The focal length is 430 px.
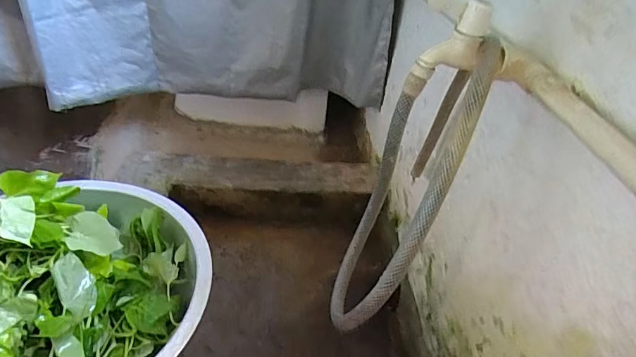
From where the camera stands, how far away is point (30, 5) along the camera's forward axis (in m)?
0.841

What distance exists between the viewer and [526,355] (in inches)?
17.66

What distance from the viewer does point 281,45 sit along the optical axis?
3.276 ft

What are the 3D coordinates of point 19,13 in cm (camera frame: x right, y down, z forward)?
(-64.4, -35.6, 87.2)

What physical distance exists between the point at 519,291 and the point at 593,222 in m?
0.121

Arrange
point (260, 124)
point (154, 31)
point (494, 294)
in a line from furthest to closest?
point (260, 124), point (154, 31), point (494, 294)

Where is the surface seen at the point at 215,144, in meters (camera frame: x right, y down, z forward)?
(-0.328, -0.106, 1.343)

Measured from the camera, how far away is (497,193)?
531mm

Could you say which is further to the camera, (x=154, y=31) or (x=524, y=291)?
(x=154, y=31)

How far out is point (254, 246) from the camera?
3.121ft

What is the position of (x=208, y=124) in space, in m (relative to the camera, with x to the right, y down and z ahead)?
(-0.348, -0.170, 1.336)

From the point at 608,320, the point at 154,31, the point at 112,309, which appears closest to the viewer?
the point at 608,320

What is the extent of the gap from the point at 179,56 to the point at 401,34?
52.8 cm

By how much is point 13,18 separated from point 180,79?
385 millimetres

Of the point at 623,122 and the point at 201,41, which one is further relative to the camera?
the point at 201,41

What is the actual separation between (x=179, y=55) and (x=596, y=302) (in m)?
0.973

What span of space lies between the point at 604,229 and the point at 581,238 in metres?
0.025

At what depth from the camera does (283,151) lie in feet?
4.456

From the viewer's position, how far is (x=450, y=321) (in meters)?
0.623

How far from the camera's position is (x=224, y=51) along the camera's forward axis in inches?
41.39

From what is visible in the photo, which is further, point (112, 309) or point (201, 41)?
point (201, 41)

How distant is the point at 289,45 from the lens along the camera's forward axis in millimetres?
995

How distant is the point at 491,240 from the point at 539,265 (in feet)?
0.319
